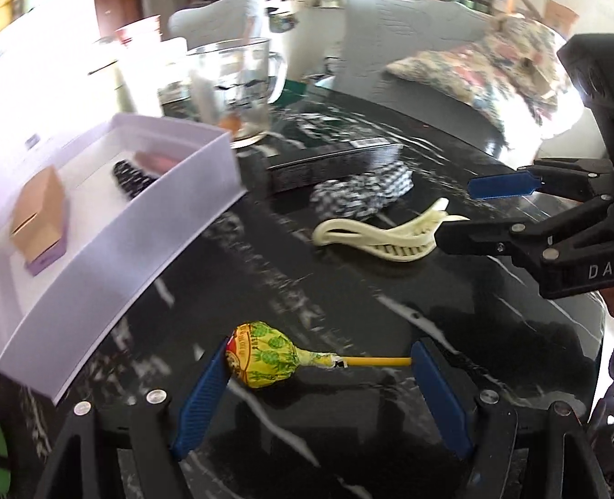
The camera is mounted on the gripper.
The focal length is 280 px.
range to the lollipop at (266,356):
0.096m
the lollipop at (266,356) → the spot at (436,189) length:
0.208m
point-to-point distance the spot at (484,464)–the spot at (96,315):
0.195m
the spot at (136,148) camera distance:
0.277m
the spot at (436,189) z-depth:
0.229m
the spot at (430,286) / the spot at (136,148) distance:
0.337m
